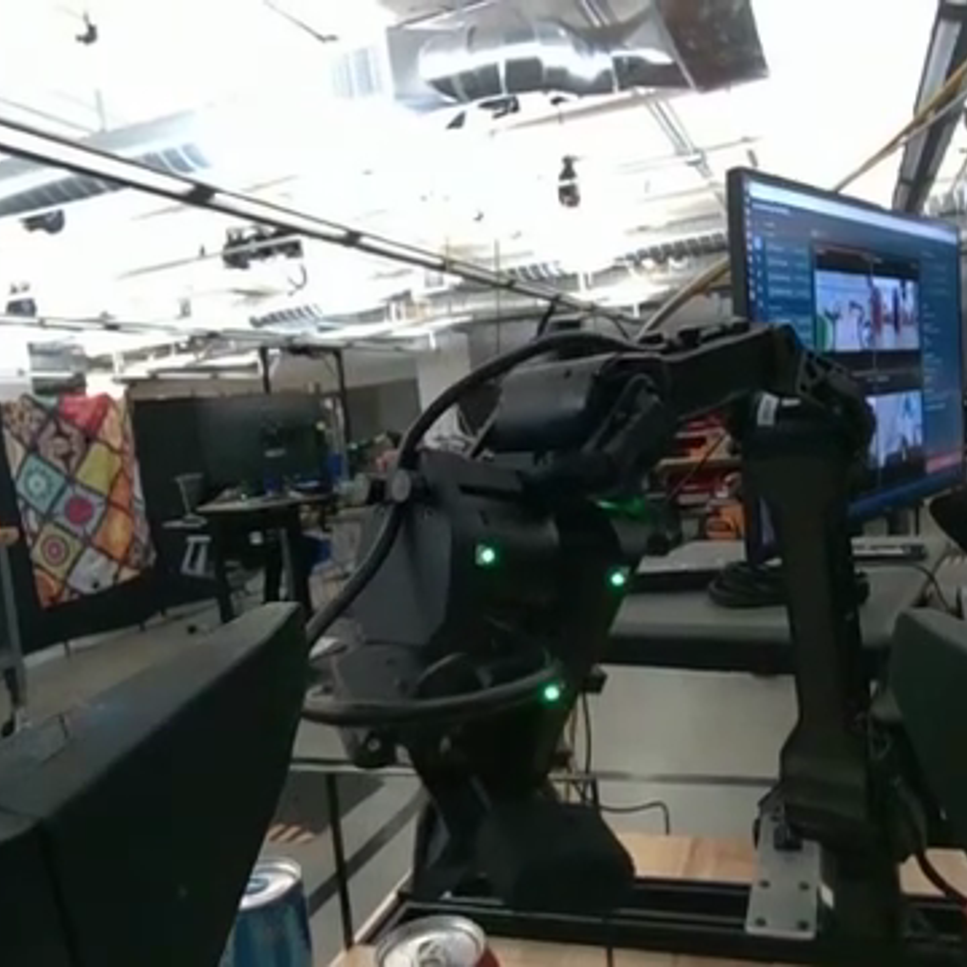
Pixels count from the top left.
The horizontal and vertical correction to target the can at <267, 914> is 146 millimeters to the left and 308 millimeters down.
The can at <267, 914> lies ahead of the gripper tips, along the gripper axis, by 254 millimeters.
